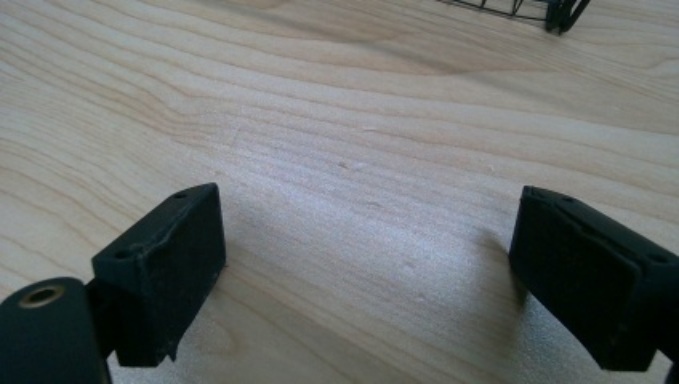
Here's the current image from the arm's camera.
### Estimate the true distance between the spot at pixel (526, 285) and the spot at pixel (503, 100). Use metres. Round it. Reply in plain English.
distance from the spot at pixel (526, 285) to the spot at pixel (503, 100) is roughly 0.07 metres

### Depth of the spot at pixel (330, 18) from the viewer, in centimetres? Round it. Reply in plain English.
Relative to the camera, the spot at pixel (330, 18) sits at a depth of 15 centimetres.

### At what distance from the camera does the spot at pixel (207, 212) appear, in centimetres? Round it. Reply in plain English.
Looking through the camera, the spot at pixel (207, 212) is about 8 centimetres away.

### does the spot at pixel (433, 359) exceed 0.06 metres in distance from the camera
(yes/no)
yes

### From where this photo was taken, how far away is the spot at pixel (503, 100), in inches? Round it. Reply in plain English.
The distance from the camera to the spot at pixel (503, 100) is 5 inches.

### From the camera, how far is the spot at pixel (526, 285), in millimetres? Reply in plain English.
The spot at pixel (526, 285) sits 93 millimetres from the camera.

